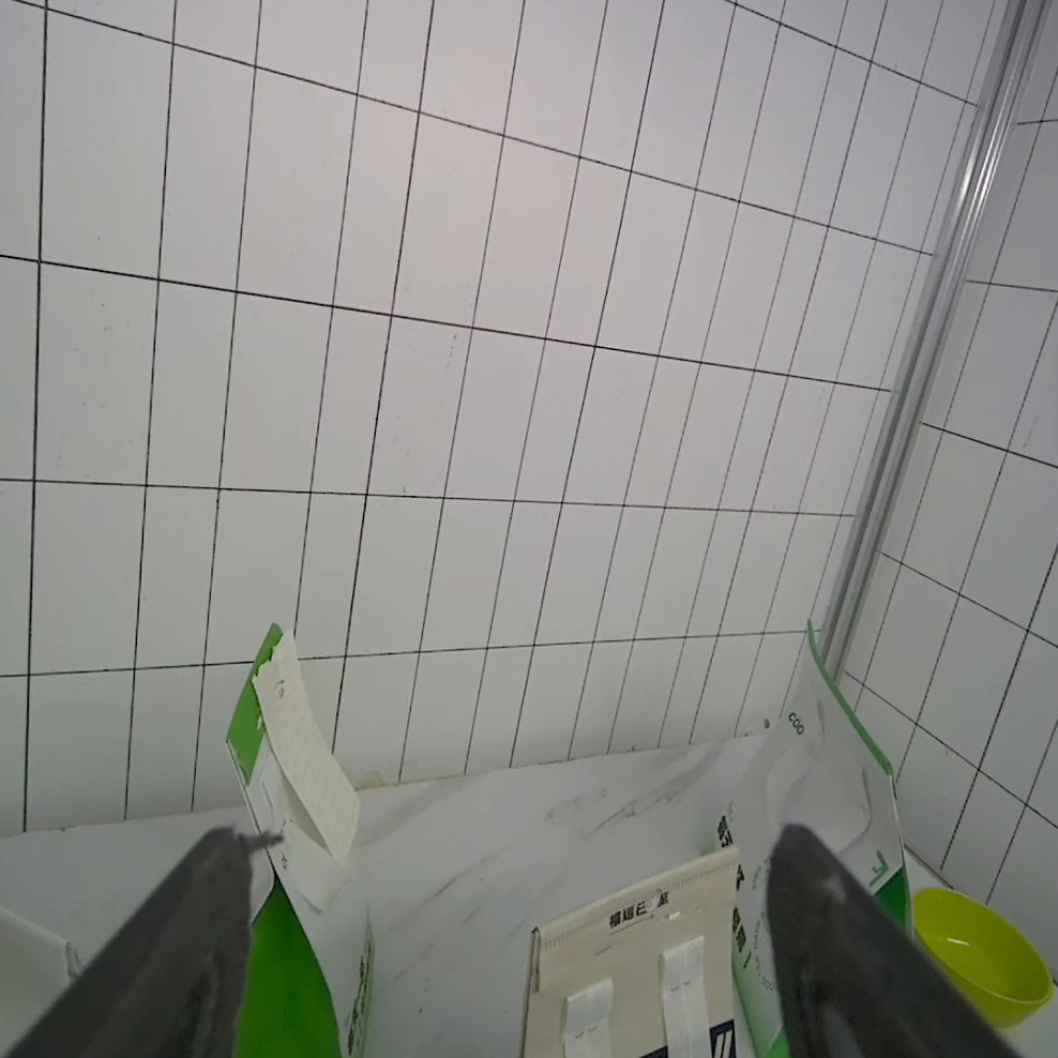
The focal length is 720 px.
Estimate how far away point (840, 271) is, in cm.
82.9
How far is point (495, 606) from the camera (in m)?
0.774
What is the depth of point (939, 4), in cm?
77.8
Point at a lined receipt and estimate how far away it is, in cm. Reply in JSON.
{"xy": [310, 765], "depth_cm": 46.7}
